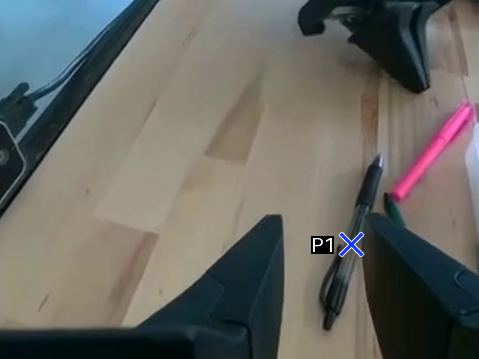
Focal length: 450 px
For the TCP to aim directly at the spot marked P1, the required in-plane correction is 36 mm to the right and 96 mm down.
